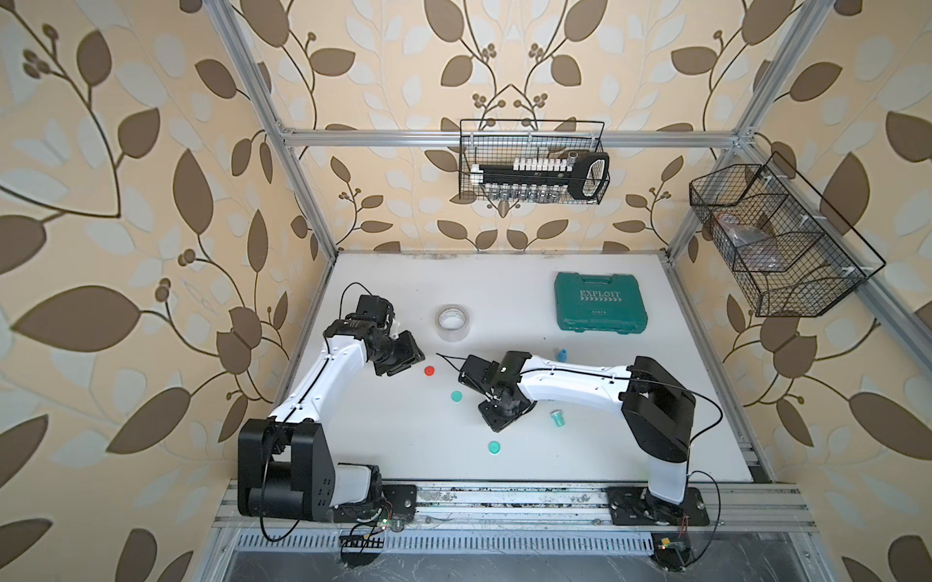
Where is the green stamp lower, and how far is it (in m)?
(557, 415), 0.868 m
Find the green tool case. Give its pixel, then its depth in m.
(583, 302), 1.043 m
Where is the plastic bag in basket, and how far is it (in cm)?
(757, 250), 71.3 cm
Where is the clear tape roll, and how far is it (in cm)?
(452, 322), 104.3 cm
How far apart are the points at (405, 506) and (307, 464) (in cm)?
42.2
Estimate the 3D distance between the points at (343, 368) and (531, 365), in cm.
30.0
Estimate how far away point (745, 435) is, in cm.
89.3
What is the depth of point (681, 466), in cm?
54.1
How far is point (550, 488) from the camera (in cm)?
78.5
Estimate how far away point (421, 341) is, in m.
1.07
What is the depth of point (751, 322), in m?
0.92
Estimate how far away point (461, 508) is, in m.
0.77
